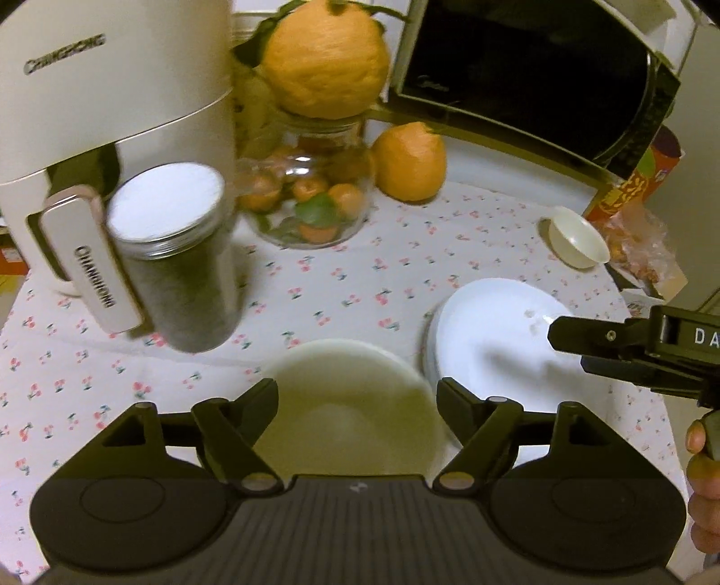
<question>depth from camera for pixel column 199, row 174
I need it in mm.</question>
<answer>Around 172 millimetres.</answer>
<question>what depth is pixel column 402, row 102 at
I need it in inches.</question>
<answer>That's 16.0 inches.</answer>
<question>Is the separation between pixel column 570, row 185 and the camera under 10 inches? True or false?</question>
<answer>false</answer>
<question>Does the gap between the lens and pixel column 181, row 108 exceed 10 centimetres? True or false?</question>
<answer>true</answer>
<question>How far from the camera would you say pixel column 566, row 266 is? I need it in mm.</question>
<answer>The depth is 411 millimetres.</answer>
